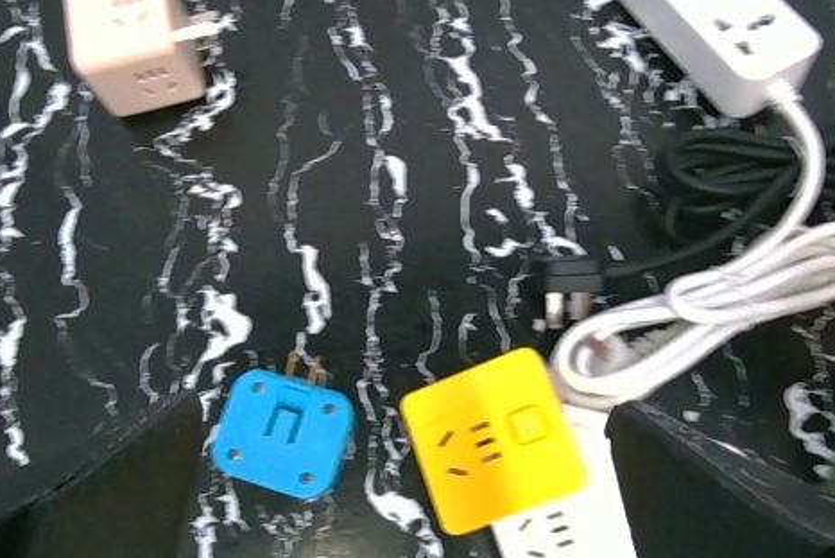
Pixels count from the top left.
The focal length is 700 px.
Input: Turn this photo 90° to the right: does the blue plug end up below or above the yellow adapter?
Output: above
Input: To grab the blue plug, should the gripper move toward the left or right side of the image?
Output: left
